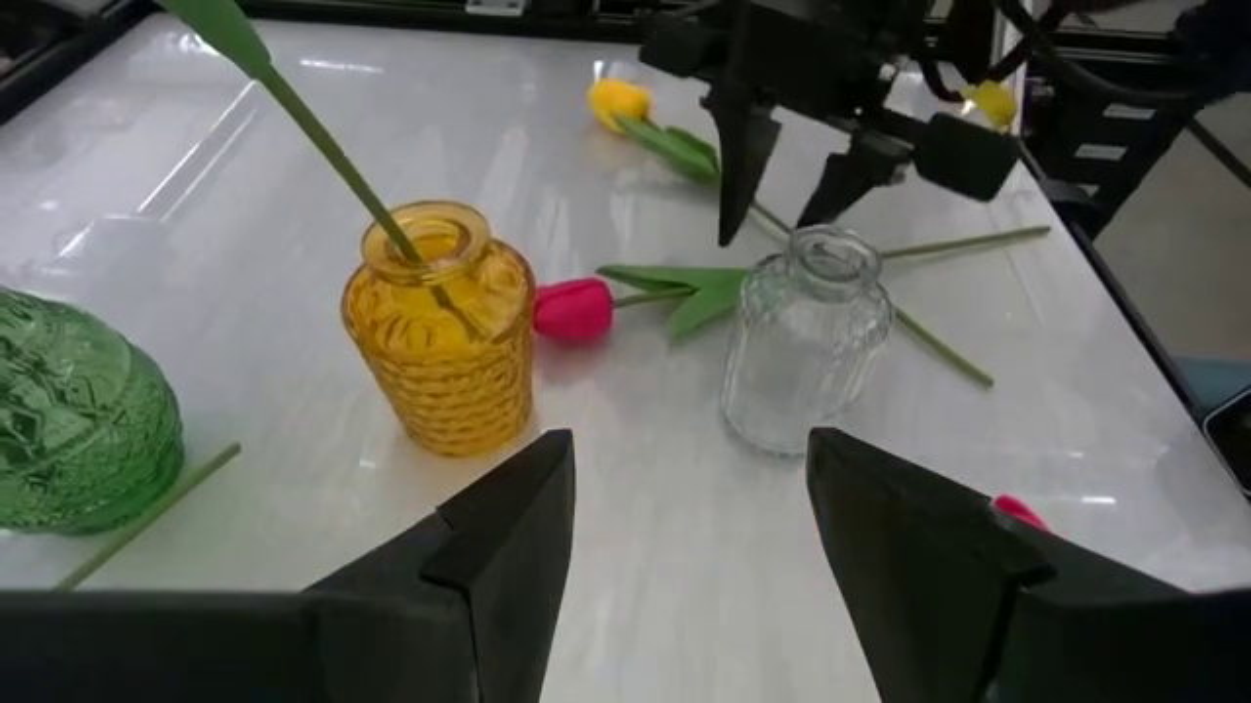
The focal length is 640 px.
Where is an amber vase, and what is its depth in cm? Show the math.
Position in the image: (446, 323)
Endpoints: (346, 329), (532, 329)
Apparent size = 532 - 346 = 186 px
Real size: about 6.8 cm
Distance = focal length * real size / apparent size = 640 * 6.8 / 186 = 23.4 cm
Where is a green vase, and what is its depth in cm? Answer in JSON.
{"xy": [59, 413], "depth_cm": 21.4}
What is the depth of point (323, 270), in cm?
35.7
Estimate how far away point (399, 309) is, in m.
0.224
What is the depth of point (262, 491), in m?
0.268
